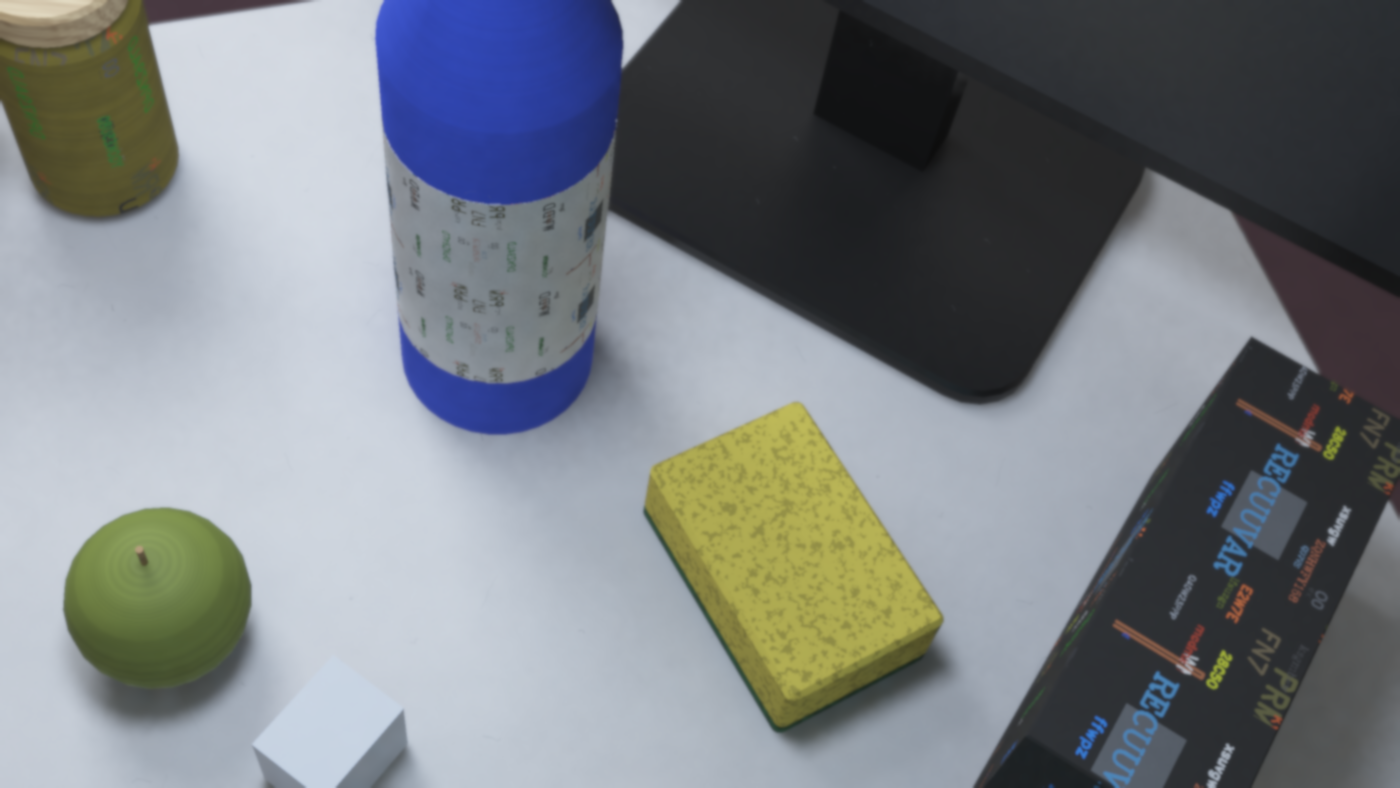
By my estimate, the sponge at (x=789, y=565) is 61.1 centimeters from the camera.
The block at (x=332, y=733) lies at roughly 56.4 centimeters from the camera.
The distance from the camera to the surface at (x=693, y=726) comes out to 61.6 centimeters.
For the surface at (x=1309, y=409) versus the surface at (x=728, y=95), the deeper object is the surface at (x=728, y=95).
